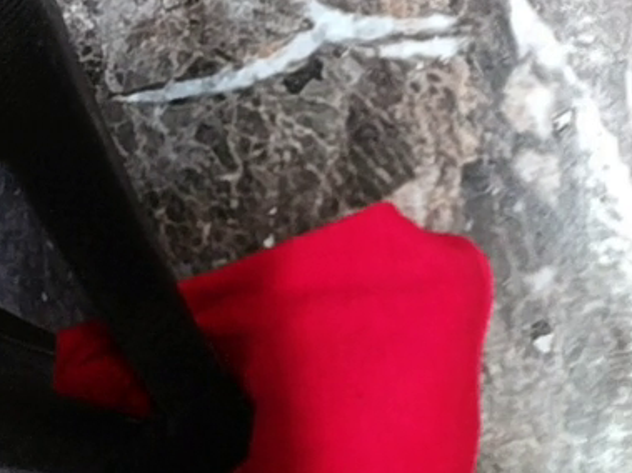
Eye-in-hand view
(1) Give me the depth of the point at (447, 390).
Solution: 8.6 centimeters
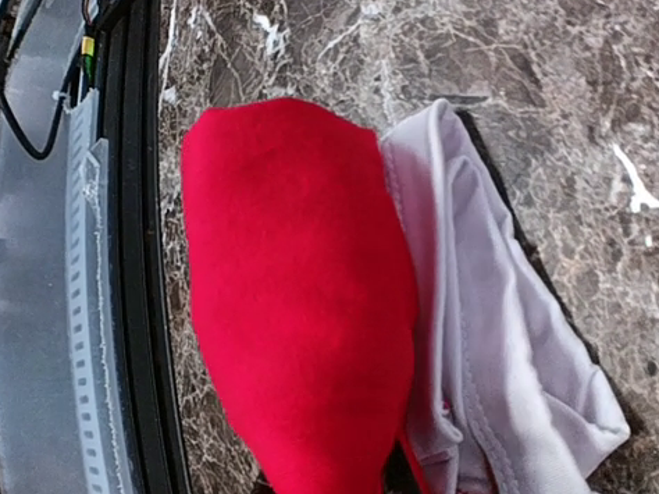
(2) Give me the depth of the point at (398, 363).
Solution: 8.3 centimeters
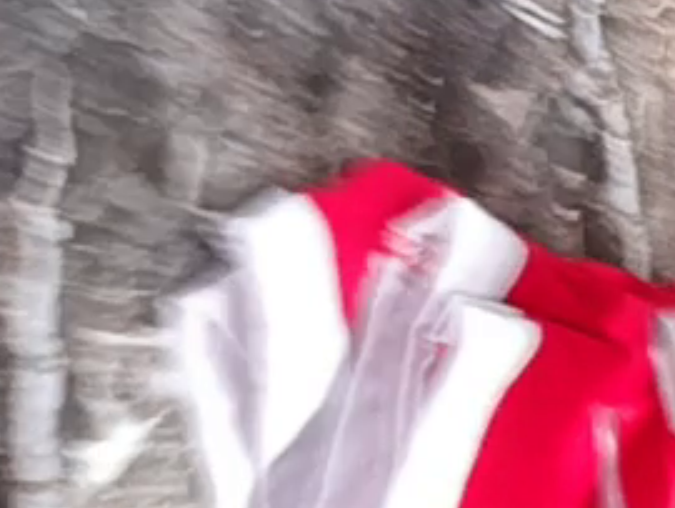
(3) Give me the depth of the point at (616, 41).
Solution: 26.9 centimeters
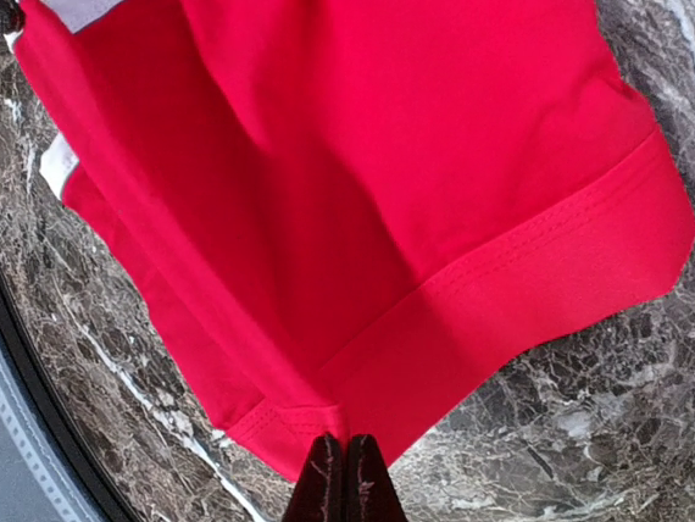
(4) Give me the depth of the point at (573, 326).
Solution: 10.0 centimeters
